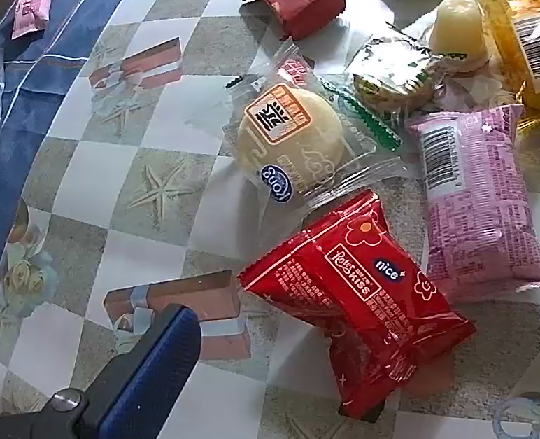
(1) ok so pixel <247, 47> and pixel <210, 352>, which one is further away from the camera in this shot
Solution: Pixel <247, 47>, by depth.
(2) From where this photo was taken, how far away is pixel <510, 71>?
Solution: Estimated at 20.7 cm.
(3) the depth at pixel <280, 365>?
Solution: I'd say 21.2 cm.
(4) which one is more distant pixel <487, 265> or pixel <66, 29>
Solution: I'd go with pixel <66, 29>.
(5) Distance of pixel <117, 88> from the lens?
Solution: It's roughly 32.7 cm from the lens.
